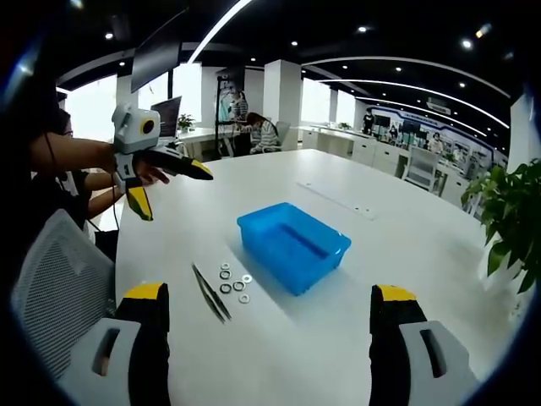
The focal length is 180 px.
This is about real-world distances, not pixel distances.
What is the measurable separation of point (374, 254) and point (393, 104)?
6.815 metres

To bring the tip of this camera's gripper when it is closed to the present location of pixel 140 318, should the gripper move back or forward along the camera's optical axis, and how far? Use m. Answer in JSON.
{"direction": "back", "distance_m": 0.068}

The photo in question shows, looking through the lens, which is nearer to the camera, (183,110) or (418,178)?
(418,178)

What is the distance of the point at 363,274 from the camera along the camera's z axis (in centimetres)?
26.6

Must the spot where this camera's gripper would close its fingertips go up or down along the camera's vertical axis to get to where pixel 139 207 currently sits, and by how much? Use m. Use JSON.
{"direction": "up", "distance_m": 0.061}

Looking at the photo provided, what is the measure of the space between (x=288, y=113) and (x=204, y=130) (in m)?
2.253

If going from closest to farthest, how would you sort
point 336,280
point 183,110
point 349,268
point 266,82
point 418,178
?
point 336,280
point 349,268
point 418,178
point 183,110
point 266,82

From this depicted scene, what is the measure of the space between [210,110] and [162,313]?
179.52 inches

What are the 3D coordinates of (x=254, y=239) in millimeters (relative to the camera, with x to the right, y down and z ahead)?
(-28, 53, 284)

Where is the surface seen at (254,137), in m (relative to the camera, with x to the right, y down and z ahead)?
(-0.240, -0.962, 2.341)

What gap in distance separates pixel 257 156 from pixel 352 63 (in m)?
4.491

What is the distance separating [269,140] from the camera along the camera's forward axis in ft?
7.278

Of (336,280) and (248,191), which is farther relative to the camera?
(248,191)

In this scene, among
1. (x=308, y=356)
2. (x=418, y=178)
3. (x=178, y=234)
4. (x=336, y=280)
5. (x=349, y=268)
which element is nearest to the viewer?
(x=308, y=356)

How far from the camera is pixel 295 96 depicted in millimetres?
3844

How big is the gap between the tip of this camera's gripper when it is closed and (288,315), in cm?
11.7

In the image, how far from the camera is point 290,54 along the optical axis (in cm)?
309.0

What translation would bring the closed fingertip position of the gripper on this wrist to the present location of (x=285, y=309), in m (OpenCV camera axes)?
(0.015, 0.077, 0.089)

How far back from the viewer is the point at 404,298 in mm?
70

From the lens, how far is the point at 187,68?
9.539 ft

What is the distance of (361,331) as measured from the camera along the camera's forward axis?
0.174m

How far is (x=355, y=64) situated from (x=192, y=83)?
159.89 inches

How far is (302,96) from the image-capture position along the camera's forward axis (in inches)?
166.38

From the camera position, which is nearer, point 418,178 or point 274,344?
point 274,344

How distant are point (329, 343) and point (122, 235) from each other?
460mm

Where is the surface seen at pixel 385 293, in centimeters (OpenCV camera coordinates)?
(6.6, 5.1, 8.0)

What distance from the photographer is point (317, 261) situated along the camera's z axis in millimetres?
294
